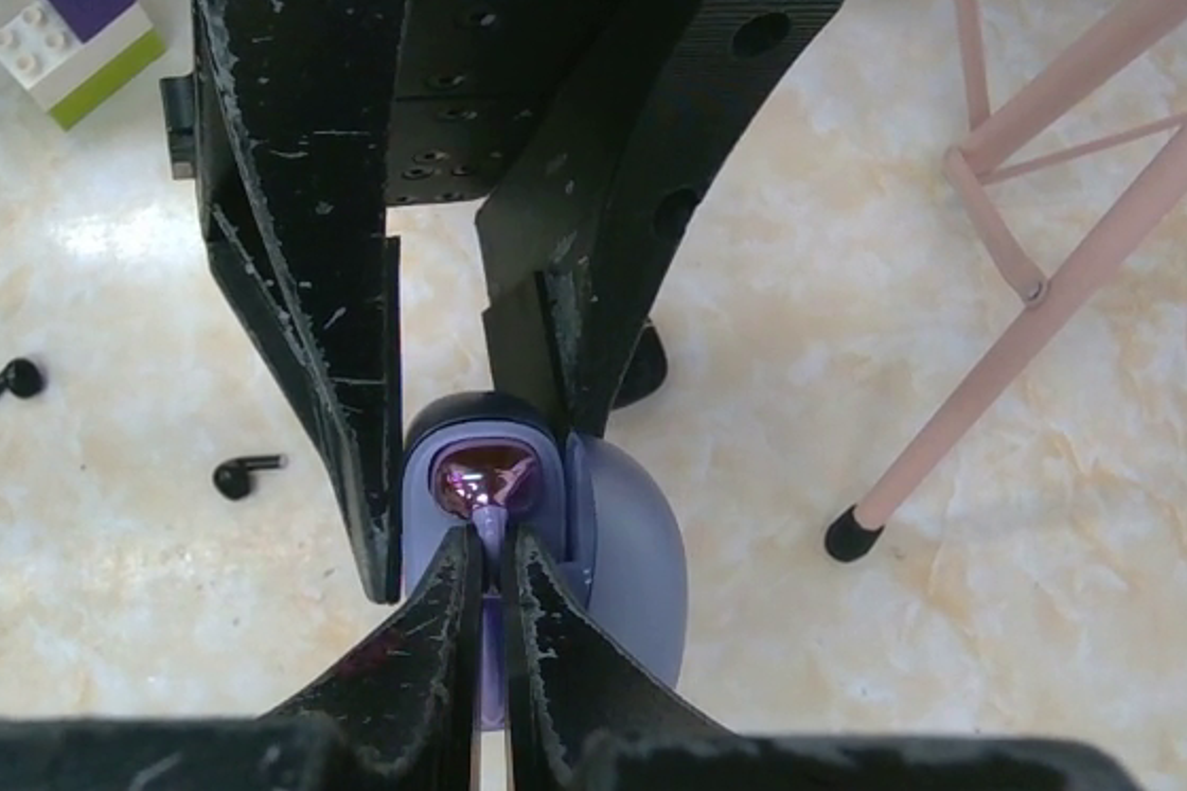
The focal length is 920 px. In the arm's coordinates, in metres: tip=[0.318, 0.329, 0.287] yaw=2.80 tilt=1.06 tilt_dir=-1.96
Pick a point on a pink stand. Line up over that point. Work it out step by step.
Pink stand: at (1166, 179)
Spot straight below the gripper: (456, 583)
Offset right in the picture ≈ 0.201 m
Offset up in the picture ≈ 0.113 m
Picture right, in the arm's axes = (cos(yaw), sin(yaw)) = (cos(2.80), sin(2.80)) = (-0.942, 0.335)
Picture up, in the arm's axes = (-sin(yaw), cos(yaw)) = (-0.335, -0.942)
Move = offset right × picture right + offset up × picture up = 0.201 × (-0.942, 0.335) + 0.113 × (-0.335, -0.942) = (-0.227, -0.039) m
Target = tip + move = (0.318, 0.329) + (-0.227, -0.039) = (0.091, 0.290) m
Length of the move = √((-0.227)² + (-0.039)²) = 0.230 m
Already lined up (within 0.02 m)? 0.230 ≥ 0.02, so no
